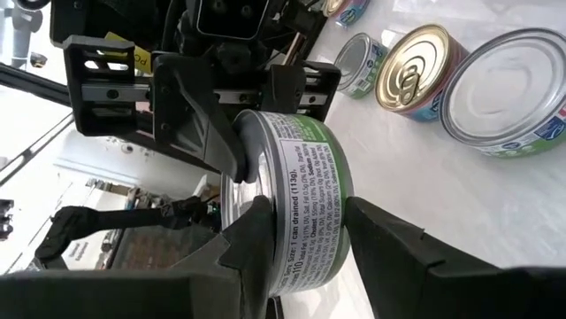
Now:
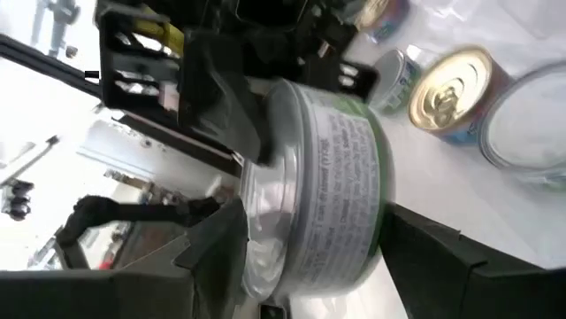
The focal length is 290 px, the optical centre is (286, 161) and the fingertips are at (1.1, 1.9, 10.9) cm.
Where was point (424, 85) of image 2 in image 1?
[388, 65]
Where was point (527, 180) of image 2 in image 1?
[485, 149]
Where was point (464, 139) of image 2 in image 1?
[428, 115]
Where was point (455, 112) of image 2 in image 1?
[418, 89]
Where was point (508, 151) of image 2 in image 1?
[468, 123]
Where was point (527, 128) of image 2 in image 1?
[483, 99]
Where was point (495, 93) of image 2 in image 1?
[453, 68]
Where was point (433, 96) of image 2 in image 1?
[397, 75]
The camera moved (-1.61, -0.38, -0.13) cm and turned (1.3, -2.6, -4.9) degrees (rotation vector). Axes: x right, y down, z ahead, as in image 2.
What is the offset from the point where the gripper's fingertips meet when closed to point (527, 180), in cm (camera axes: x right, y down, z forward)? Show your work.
In image 1: (485, 149)
Lens distortion: small
With the camera's turn undone = (485, 149) rotated by (-1.3, 2.6, 4.9) degrees = (505, 173)
Shift in x = 505 − 527 = -22 px
Pixels from centre = 505 − 286 = 219 px
Depth = (focal length × move right − pixels from centre × move ahead) / shift = (290 × (-1.61) − 219 × (-0.13)) / (-22) = (-466.9 − (-28.47)) / (-22) = -438.43 / (-22) = 19.9 cm
Right of the camera ≈ 16.8 cm
Down from the camera ≈ 1.3 cm
From the fingertips = (right, down, depth) − fingertips = (16.8, 1.3, 19.9) − (1.1, 1.9, 10.9) = (15.7, -0.6, 9.0) cm
Would the fingertips close on that exact spot? no
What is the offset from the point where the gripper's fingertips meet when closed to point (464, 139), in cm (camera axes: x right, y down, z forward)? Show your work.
In image 1: (428, 115)
Lens distortion: small
With the camera's turn undone = (428, 115) rotated by (-1.3, 2.6, 4.9) degrees = (447, 134)
Shift in x = 447 − 464 = -17 px
Pixels from centre = 447 − 286 = 161 px
Depth = (focal length × move right − pixels from centre × move ahead) / shift = (290 × (-1.61) − 161 × (-0.13)) / (-17) = (-466.9 − (-20.93)) / (-17) = -445.97 / (-17) = 26.2 cm
Right of the camera ≈ 16.3 cm
Down from the camera ≈ -2.0 cm
From the fingertips = (right, down, depth) − fingertips = (16.3, -2.0, 26.2) − (1.1, 1.9, 10.9) = (15.2, -3.9, 15.3) cm
Would the fingertips close on that exact spot? no
